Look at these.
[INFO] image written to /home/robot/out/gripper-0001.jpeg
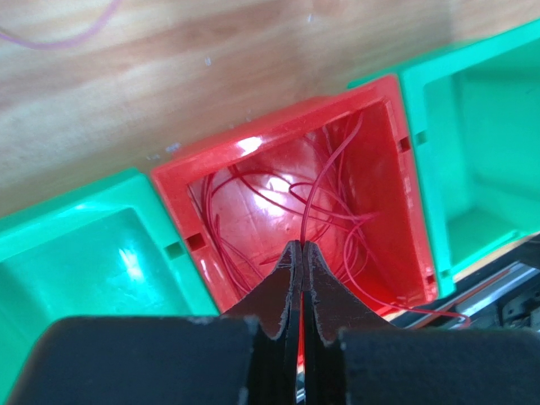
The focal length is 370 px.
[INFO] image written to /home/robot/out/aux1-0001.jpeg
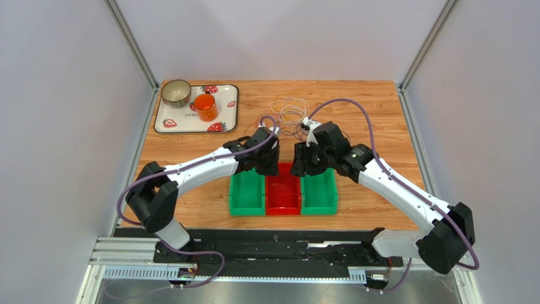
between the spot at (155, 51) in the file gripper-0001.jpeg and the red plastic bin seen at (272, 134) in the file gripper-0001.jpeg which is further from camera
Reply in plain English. The spot at (155, 51) in the file gripper-0001.jpeg is more distant.
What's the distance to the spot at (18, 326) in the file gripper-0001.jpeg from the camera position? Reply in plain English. Somewhere near 225 mm.
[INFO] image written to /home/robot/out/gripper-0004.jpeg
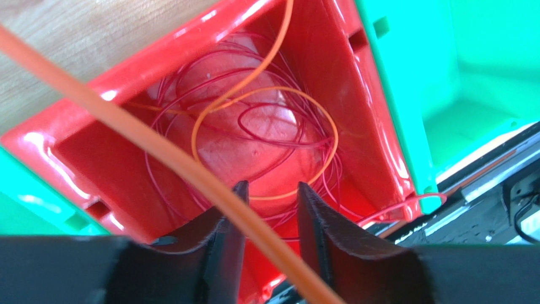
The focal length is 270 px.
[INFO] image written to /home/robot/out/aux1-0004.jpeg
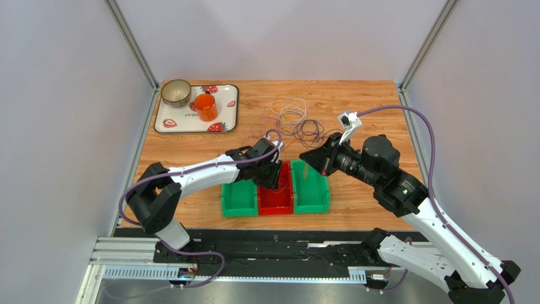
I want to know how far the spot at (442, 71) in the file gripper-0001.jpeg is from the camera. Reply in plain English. 173 mm or so.
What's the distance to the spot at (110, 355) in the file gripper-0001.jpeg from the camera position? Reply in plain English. 32 mm.
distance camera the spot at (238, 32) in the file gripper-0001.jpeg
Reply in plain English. The depth is 216 mm.
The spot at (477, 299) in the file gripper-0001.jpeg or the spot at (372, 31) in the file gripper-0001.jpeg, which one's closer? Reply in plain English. It looks like the spot at (372, 31) in the file gripper-0001.jpeg is nearer.
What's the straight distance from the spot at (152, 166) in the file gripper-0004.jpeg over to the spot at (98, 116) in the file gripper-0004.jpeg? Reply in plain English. I'd say 86 mm.
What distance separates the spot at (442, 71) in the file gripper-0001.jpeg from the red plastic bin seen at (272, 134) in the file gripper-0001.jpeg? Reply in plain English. I'd say 92 mm.
